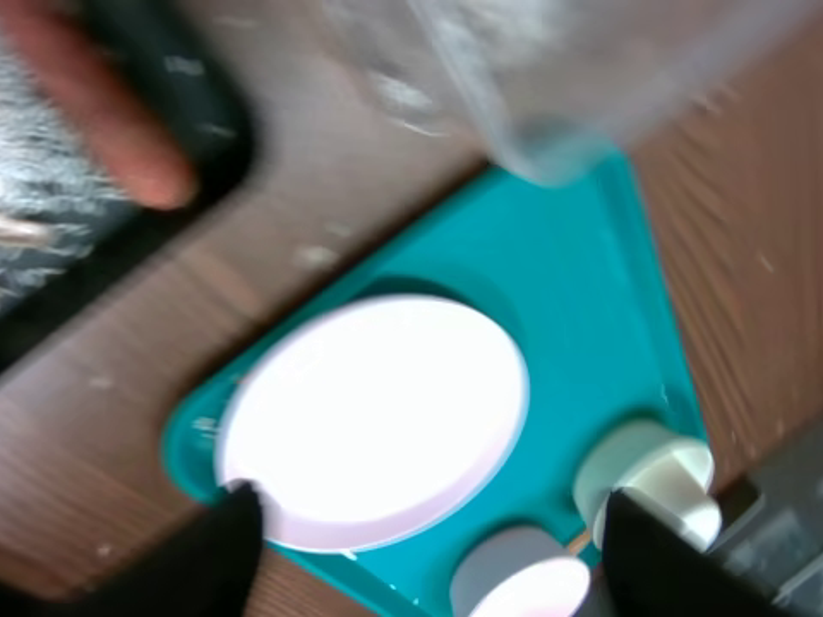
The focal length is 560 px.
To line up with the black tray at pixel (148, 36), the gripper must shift left.
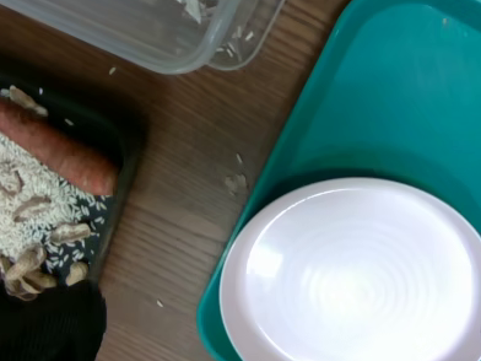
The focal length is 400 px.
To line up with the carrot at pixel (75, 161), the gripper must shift left.
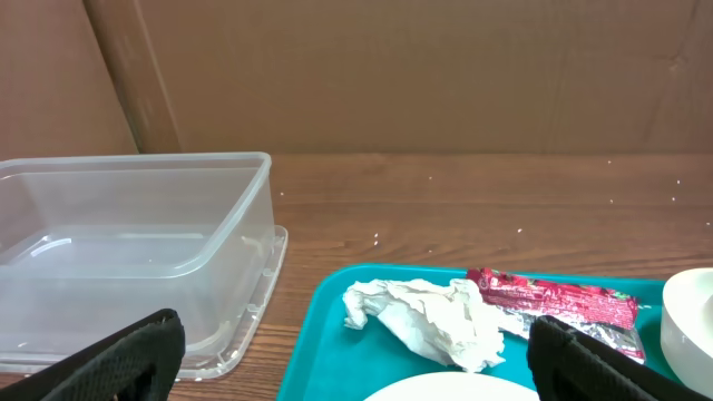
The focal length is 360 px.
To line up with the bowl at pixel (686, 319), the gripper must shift right.
